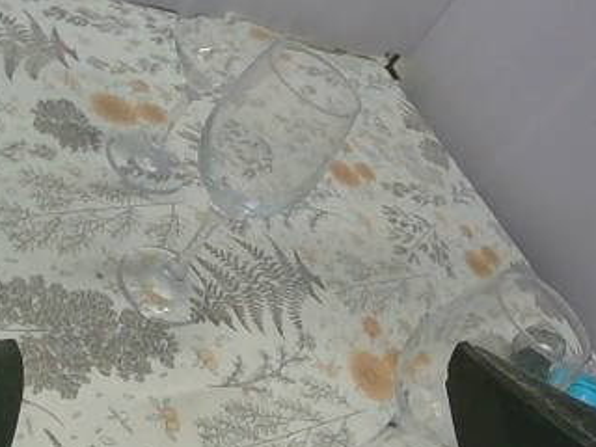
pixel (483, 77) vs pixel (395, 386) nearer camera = pixel (395, 386)
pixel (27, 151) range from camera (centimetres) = 53.5
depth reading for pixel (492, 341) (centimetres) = 67.5
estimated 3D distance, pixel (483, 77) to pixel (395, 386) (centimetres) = 57.7
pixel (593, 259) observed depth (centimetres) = 89.6
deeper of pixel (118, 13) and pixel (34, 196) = pixel (118, 13)
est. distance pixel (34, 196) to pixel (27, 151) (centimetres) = 4.7
